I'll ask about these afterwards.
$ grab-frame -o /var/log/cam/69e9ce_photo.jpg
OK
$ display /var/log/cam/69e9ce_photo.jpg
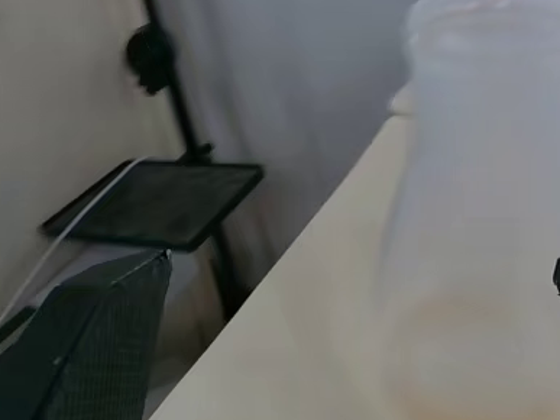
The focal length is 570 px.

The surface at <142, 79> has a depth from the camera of 89.1 centimeters.
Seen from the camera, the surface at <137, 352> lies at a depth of 8.4 centimeters.
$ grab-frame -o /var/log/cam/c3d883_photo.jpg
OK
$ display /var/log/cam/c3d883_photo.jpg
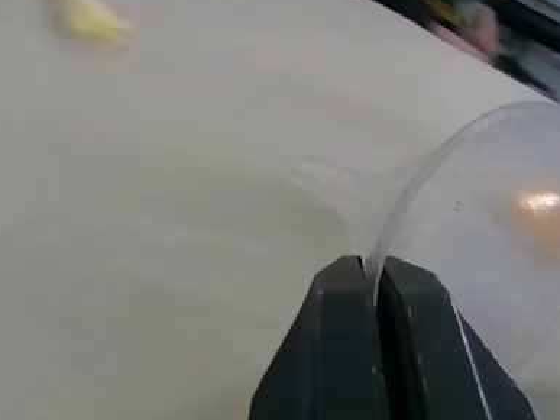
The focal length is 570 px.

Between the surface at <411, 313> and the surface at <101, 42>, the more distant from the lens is the surface at <101, 42>.
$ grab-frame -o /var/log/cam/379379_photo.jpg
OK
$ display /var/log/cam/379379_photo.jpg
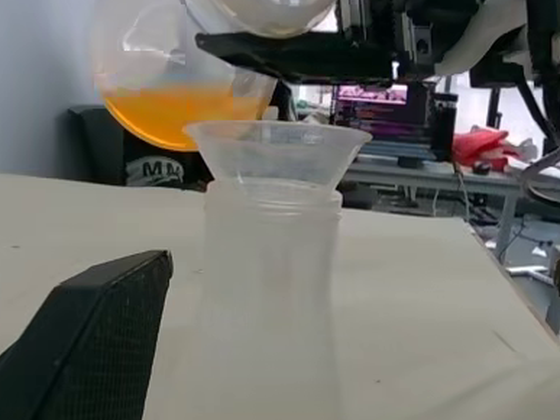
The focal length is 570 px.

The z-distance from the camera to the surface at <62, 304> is 7.3 centimeters.
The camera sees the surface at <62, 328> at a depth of 6.8 centimeters.
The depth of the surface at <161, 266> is 10.1 centimeters.
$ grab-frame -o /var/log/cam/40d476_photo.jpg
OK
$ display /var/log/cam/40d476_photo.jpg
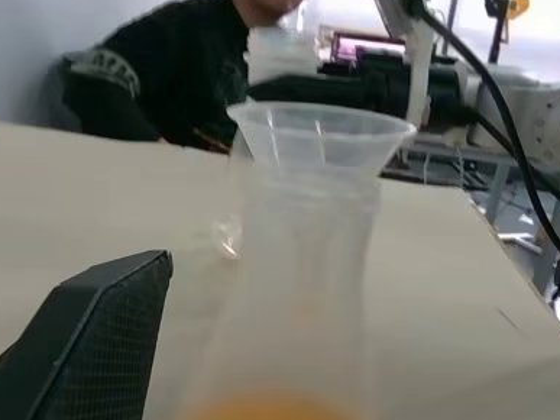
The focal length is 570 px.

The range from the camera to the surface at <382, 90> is 33.0 centimeters.
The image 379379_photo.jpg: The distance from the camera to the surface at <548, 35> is 21.8 centimeters.
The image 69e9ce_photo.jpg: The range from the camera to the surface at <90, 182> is 86.8 centimeters.
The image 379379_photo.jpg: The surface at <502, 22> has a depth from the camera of 22.8 centimeters.
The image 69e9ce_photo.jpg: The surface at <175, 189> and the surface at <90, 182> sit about 14.4 centimeters from each other.
